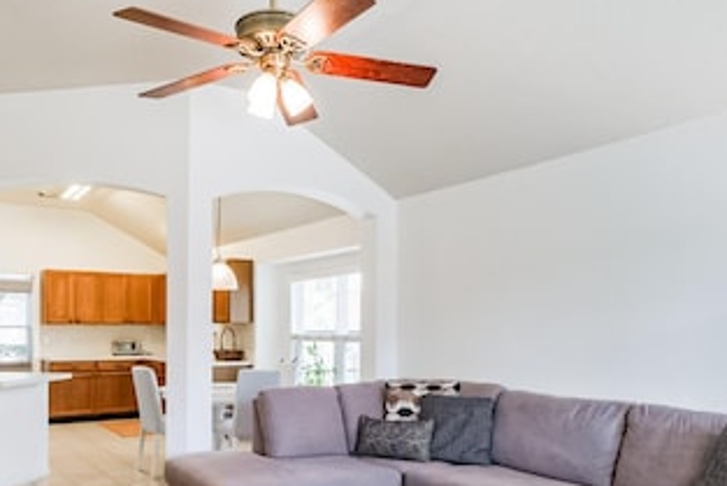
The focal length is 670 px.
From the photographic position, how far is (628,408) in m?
3.62

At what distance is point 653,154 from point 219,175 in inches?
111

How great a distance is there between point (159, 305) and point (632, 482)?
7184 mm

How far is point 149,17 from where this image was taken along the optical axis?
2312mm

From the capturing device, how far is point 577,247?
14.0 feet

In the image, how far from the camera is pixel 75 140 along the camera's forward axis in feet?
15.3

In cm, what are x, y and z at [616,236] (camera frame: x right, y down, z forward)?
(146, -2, 406)

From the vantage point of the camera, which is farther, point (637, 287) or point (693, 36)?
point (637, 287)

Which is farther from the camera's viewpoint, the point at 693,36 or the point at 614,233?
the point at 614,233

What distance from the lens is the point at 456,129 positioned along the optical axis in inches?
179

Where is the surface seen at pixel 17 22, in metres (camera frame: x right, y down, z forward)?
(-1.83, -1.15, 3.58)

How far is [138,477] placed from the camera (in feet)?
16.9

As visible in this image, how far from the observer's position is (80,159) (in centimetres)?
463

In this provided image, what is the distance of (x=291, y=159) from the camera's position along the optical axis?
5225 mm

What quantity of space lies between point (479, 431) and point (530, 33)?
221 cm

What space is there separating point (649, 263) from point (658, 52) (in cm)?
113

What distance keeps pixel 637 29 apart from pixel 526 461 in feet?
7.51

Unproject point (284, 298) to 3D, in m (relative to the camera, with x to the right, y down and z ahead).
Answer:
(-1.01, 0.72, 8.29)

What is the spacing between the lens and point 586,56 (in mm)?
3618

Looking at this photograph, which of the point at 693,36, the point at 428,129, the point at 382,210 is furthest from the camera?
the point at 382,210

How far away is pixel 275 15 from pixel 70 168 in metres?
2.77

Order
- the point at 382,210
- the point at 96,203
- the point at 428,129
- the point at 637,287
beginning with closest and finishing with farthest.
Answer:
the point at 637,287 < the point at 428,129 < the point at 382,210 < the point at 96,203

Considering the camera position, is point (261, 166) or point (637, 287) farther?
point (261, 166)
